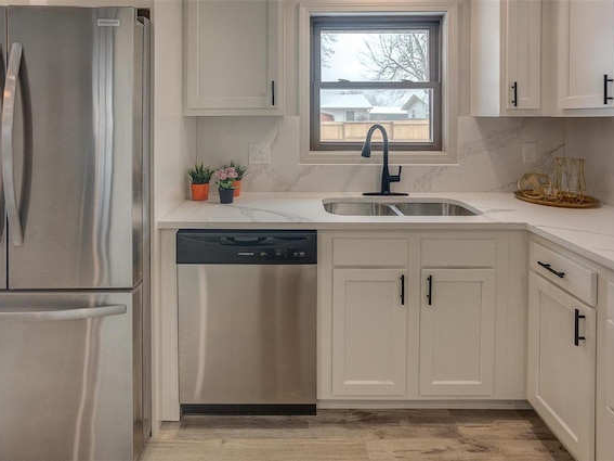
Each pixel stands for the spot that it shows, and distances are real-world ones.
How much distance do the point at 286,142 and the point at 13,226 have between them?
5.21 feet

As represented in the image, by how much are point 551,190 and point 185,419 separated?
2070 millimetres

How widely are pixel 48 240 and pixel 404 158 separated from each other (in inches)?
76.2

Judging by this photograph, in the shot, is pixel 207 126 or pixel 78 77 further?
pixel 207 126

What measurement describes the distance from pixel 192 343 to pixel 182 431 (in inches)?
14.7

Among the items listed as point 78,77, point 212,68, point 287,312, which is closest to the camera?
point 78,77

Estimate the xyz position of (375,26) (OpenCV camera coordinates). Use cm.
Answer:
(39, -116, 327)

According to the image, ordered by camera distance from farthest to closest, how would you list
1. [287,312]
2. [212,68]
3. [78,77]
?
[212,68], [287,312], [78,77]

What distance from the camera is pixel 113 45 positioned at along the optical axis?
200 cm

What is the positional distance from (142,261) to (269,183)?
3.76 ft

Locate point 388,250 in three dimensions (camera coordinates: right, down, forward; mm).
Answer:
(336, 81, 2386)

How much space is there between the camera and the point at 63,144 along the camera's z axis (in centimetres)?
201

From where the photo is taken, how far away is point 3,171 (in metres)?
1.95

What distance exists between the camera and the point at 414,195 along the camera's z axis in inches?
124

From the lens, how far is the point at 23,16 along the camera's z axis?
1.96m

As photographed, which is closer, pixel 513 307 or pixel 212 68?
pixel 513 307

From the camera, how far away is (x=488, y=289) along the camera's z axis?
7.86 feet

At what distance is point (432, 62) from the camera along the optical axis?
10.8 feet

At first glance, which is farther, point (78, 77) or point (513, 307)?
point (513, 307)

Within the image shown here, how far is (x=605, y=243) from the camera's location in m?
1.91

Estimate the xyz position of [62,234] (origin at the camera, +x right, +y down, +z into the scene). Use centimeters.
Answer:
(-87, 2, 204)

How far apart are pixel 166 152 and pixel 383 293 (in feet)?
3.64

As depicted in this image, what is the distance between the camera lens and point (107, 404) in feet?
7.04
